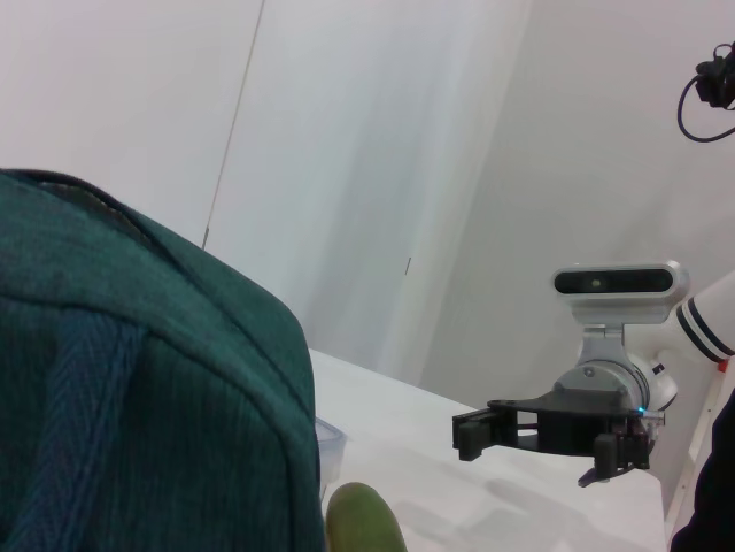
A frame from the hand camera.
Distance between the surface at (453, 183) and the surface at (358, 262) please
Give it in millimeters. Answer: About 466mm, straight-line.
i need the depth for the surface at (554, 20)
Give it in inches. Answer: Its depth is about 71.8in.
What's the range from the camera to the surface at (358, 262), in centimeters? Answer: Roughly 129.7cm from the viewpoint.
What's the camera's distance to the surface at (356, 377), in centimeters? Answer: 96.4cm, roughly.
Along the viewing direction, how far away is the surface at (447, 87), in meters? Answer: Looks like 1.430m.
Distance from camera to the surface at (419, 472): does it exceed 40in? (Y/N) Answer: N
